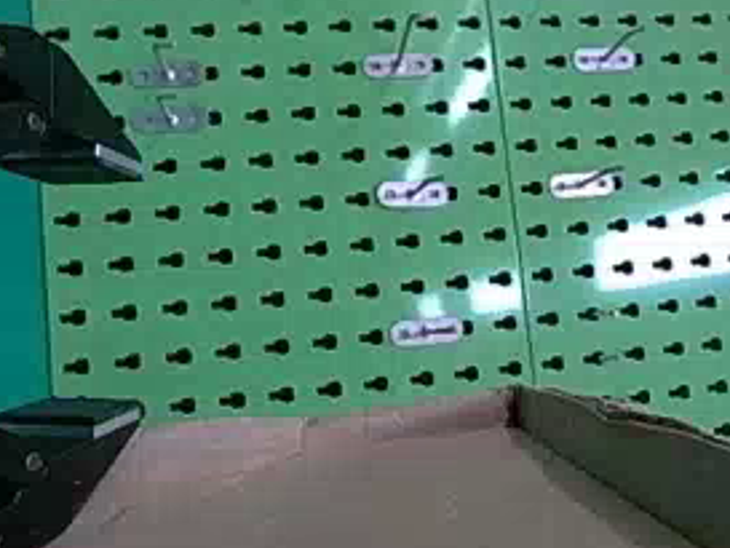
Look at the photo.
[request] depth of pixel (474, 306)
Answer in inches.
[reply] 26.2 inches.
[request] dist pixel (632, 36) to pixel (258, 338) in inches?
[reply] 23.6 inches.
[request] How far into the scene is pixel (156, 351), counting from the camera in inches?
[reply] 24.4 inches.
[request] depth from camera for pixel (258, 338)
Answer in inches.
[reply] 24.9 inches.
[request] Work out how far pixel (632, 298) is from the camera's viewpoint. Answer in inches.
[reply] 27.2 inches.
